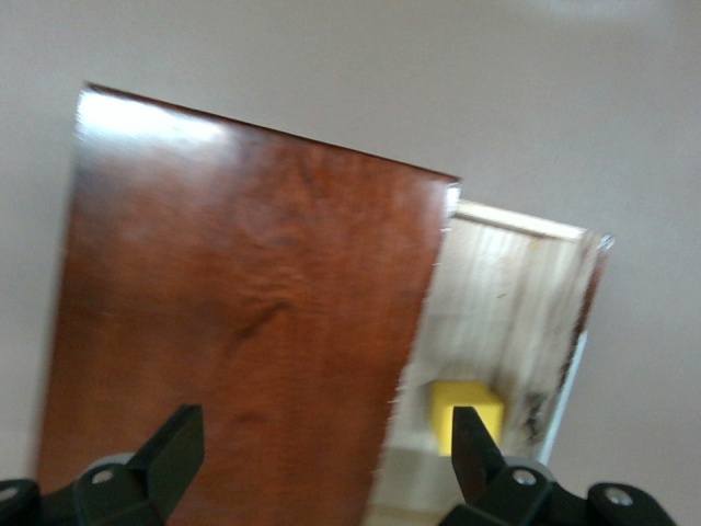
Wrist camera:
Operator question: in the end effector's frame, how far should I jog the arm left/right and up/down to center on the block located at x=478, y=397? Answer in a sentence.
The gripper should go 12.4 cm to the right and 7.6 cm down.
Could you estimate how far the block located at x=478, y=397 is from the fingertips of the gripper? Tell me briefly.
26.4 cm.
